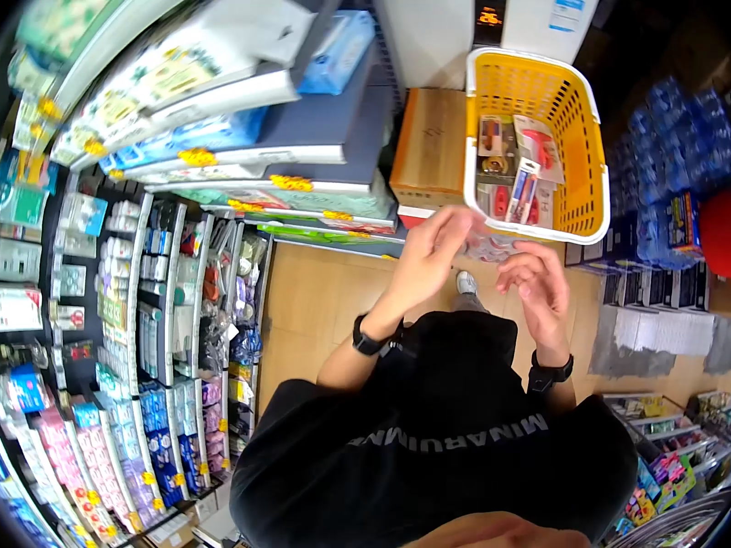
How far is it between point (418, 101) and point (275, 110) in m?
0.411

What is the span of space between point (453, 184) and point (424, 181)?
67mm

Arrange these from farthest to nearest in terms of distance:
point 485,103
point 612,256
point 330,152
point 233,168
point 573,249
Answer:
point 573,249, point 612,256, point 485,103, point 233,168, point 330,152

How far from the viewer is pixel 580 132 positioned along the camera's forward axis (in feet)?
1.453

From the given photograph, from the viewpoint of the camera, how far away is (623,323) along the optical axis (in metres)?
1.276

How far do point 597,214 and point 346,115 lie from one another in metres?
0.498

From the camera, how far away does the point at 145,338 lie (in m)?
1.027

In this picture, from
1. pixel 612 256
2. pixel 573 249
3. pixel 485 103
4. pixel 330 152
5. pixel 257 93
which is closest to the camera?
pixel 257 93

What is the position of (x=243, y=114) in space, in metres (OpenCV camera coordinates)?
(-0.200, -0.262, 0.379)

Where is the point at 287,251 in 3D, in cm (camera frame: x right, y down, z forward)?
(-50.7, -14.9, 180.1)

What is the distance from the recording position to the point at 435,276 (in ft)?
0.995

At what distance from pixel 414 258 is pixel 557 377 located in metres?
0.281

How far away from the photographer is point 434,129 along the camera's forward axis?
2.075ft

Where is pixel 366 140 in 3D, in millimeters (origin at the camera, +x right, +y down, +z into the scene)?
(1, -292, 568)

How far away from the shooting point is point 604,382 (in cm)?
128.4

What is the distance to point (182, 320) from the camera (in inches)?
45.67

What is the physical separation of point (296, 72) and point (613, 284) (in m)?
1.977

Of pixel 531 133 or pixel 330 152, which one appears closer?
pixel 330 152

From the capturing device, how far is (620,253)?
0.859 metres

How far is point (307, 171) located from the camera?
58.1 centimetres

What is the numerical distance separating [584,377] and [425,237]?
1878mm

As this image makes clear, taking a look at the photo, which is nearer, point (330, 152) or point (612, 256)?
point (330, 152)
